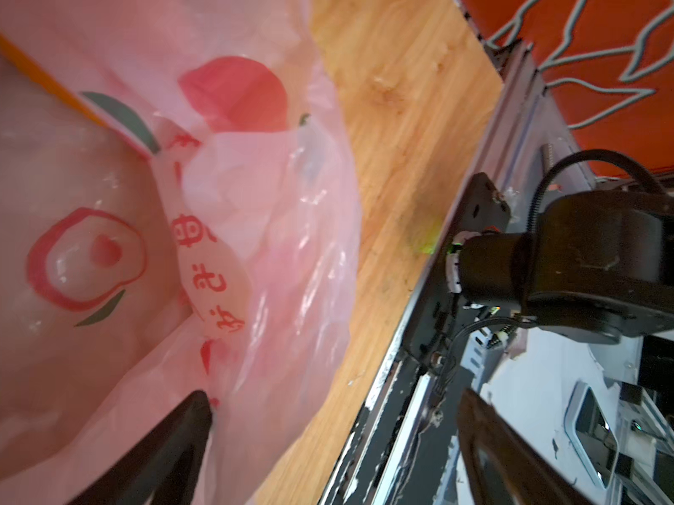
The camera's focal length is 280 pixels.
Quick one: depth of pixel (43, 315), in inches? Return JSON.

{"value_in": 5.1}

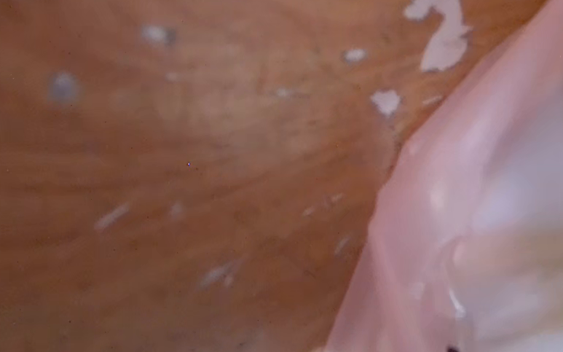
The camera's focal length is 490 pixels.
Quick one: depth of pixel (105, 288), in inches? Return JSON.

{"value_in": 2.7}

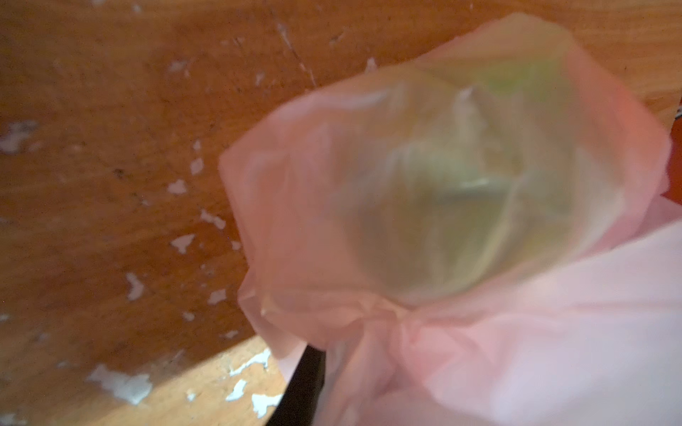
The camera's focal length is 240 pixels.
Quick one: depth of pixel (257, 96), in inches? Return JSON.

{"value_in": 3.1}

